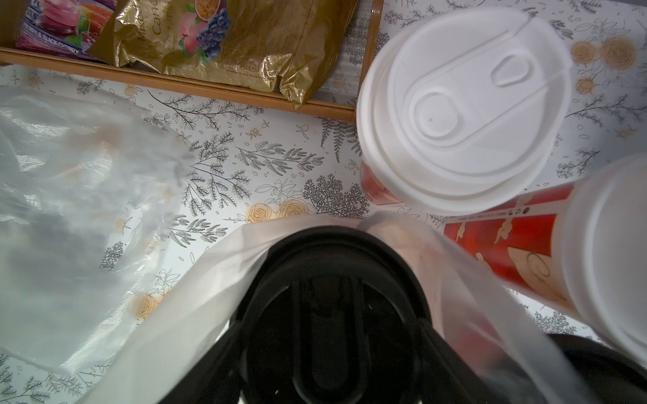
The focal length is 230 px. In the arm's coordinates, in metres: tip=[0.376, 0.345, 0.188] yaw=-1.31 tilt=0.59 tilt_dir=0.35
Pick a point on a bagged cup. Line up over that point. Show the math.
Bagged cup: pixel (560, 241)
Going straight down, the gripper lands at: (336, 269)
Gap right in the picture ~ 0.110 m
Gap up in the picture ~ 0.036 m
Picture right, in the arm's axes = (cos(yaw), sin(yaw)) = (cos(-1.31), sin(-1.31)) = (0.258, -0.966)
Picture up, in the arm's axes = (-sin(yaw), cos(yaw)) = (0.966, 0.258)
Move = gap right * picture right + gap up * picture up = 0.110 * (0.258, -0.966) + 0.036 * (0.966, 0.258) = (0.063, -0.097) m
Goal = tip + move = (0.376, 0.345) + (0.063, -0.097) = (0.439, 0.248) m
Length of the move = sqrt(0.063**2 + (-0.097)**2) = 0.116 m
Already lined up (within 0.02 m)? 0.116 >= 0.02, so no
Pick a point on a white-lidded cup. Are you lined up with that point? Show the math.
White-lidded cup: pixel (466, 91)
Going straight down, the gripper lands at: (336, 269)
Gap right in the picture ~ 0.058 m
Gap up in the picture ~ 0.094 m
Picture right, in the arm's axes = (cos(yaw), sin(yaw)) = (cos(-1.31), sin(-1.31)) = (0.258, -0.966)
Picture up, in the arm's axes = (-sin(yaw), cos(yaw)) = (0.966, 0.258)
Move = gap right * picture right + gap up * picture up = 0.058 * (0.258, -0.966) + 0.094 * (0.966, 0.258) = (0.106, -0.032) m
Goal = tip + move = (0.376, 0.345) + (0.106, -0.032) = (0.482, 0.313) m
Length of the move = sqrt(0.106**2 + (-0.032)**2) = 0.111 m
Lined up (within 0.02 m)? 0.111 >= 0.02, so no
